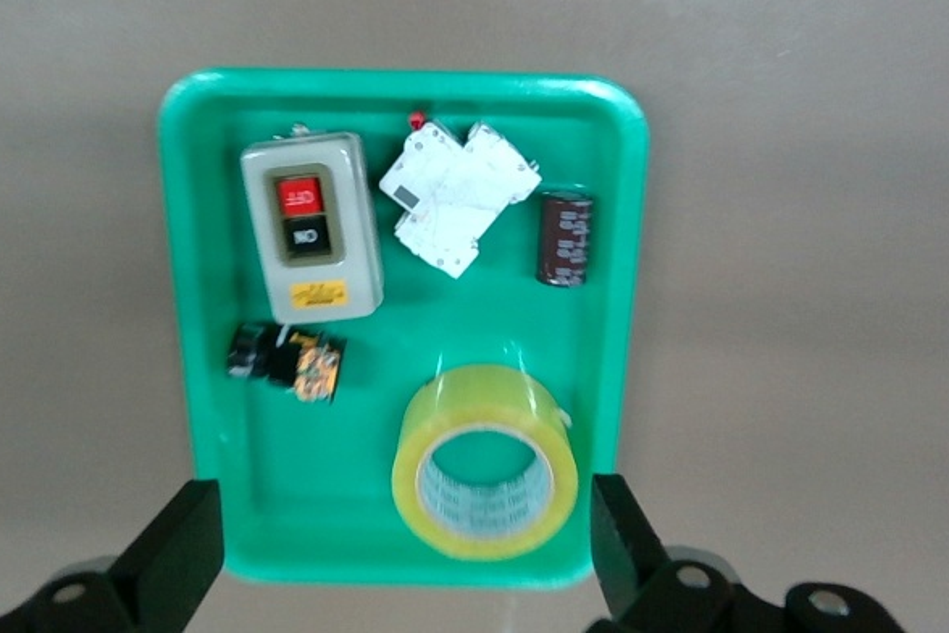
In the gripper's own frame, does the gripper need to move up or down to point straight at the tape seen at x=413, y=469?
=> down
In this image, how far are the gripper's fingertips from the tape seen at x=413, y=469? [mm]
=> roughly 214 mm
